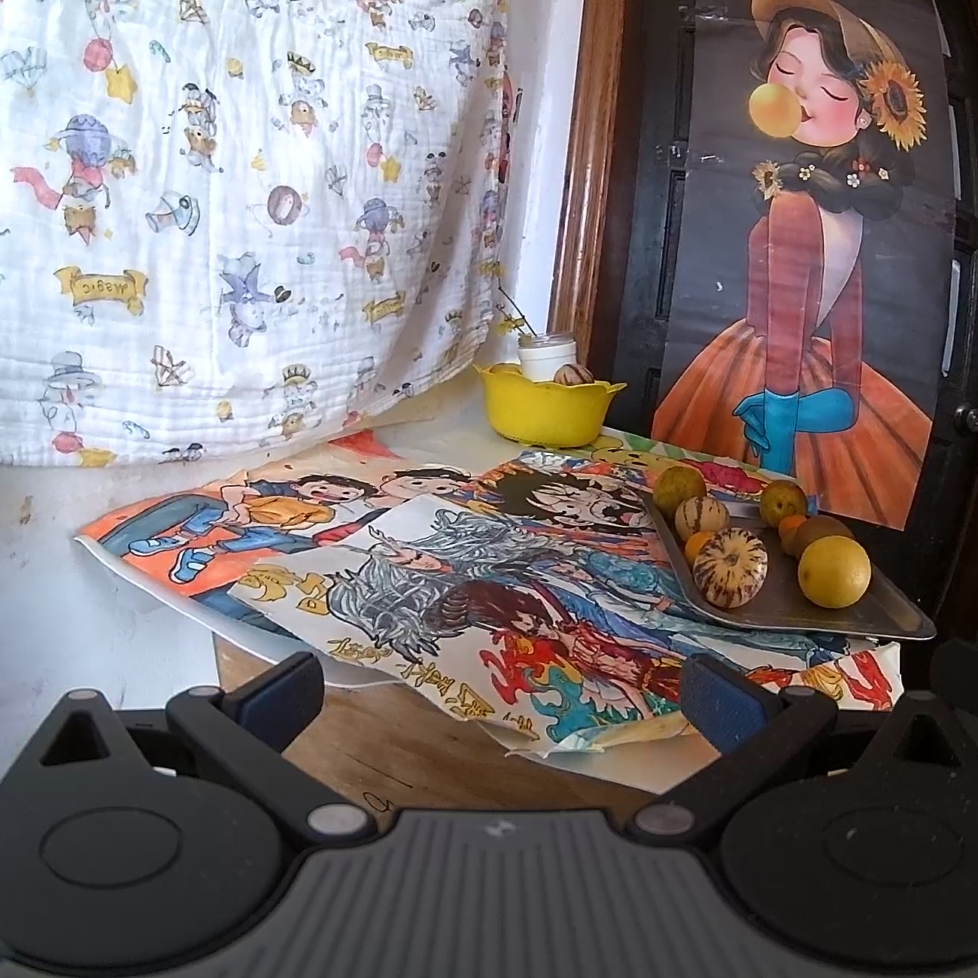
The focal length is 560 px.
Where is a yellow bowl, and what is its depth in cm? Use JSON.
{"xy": [553, 415], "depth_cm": 73.6}
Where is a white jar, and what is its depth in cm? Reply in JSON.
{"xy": [540, 354], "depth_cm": 73.9}
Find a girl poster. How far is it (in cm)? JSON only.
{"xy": [807, 331], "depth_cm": 93.9}
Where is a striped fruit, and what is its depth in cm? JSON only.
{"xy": [732, 565], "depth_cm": 34.1}
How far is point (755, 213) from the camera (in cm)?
90.4
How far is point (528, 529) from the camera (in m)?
0.466
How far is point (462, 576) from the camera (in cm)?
35.1
